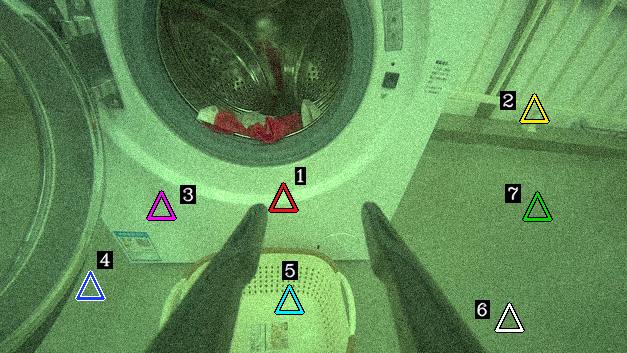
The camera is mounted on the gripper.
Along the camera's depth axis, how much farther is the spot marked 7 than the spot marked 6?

389 mm

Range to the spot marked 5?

559 mm

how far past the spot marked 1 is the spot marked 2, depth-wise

920 mm

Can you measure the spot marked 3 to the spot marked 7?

1350 mm

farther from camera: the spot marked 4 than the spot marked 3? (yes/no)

yes

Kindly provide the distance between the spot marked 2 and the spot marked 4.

2170 mm

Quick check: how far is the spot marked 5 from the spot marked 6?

567 mm

